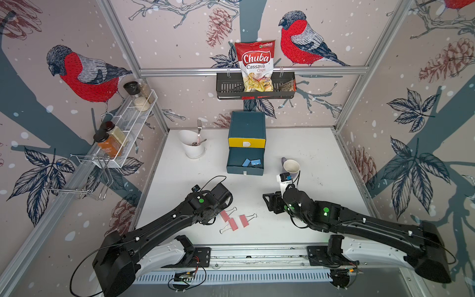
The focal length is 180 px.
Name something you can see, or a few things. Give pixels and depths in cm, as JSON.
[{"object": "yellow drawer", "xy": [235, 142], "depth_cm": 90.1}, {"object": "metal fork", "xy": [200, 123], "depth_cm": 104.3}, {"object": "white utensil cup", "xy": [197, 150], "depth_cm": 102.6}, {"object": "black wire basket", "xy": [284, 89], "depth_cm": 91.3}]
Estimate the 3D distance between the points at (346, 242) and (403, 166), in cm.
42.9
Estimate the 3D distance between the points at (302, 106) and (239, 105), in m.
0.41
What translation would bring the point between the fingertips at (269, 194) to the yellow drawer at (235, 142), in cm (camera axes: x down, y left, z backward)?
-22.1, 14.9, -14.2
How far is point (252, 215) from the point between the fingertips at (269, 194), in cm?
17.3
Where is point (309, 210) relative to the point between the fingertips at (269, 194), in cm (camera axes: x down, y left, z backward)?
-1.1, -9.1, 20.8
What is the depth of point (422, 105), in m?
0.68
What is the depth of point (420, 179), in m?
0.69
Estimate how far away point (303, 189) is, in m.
0.95
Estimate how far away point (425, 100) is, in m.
0.67
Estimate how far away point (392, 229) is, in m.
0.45
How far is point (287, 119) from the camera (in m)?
1.23
